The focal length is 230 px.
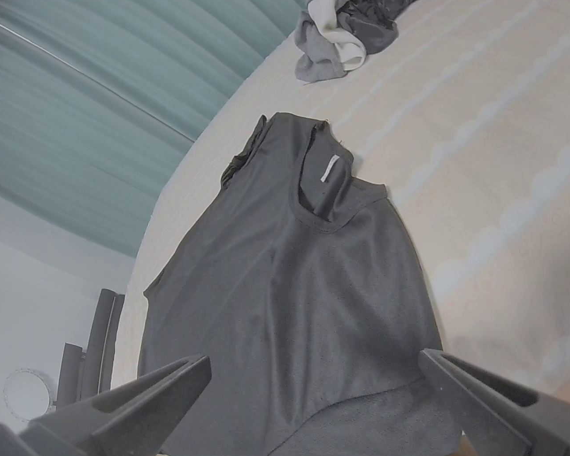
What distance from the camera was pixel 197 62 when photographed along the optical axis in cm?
125.4

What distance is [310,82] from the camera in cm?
40.8

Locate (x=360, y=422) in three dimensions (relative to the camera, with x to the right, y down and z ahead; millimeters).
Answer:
(43, 116, 105)

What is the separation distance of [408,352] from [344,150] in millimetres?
192

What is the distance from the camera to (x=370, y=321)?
5.32 inches

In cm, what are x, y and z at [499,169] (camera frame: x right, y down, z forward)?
(14.0, -4.2, 11.2)

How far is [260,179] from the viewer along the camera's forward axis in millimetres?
347

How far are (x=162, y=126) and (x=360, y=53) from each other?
164.9 centimetres

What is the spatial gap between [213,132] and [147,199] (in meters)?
1.319

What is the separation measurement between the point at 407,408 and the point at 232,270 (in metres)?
0.245

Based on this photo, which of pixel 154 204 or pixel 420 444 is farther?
pixel 154 204

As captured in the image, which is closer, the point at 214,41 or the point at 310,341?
the point at 310,341

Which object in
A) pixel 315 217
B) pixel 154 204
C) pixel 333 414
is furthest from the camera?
pixel 154 204

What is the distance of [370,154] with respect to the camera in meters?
0.210

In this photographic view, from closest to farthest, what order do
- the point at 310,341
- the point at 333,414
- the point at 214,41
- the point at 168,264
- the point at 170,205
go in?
the point at 333,414 → the point at 310,341 → the point at 168,264 → the point at 170,205 → the point at 214,41

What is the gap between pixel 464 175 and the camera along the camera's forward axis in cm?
13.0

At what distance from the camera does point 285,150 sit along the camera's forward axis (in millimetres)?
324

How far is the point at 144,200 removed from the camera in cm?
191.8

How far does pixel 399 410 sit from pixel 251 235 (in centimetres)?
24.4

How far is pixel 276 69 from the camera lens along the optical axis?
72.1 cm

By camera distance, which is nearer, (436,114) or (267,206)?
(436,114)

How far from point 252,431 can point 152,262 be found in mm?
756

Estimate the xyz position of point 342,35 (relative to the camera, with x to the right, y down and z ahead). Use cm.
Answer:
(8.1, -30.2, 29.1)
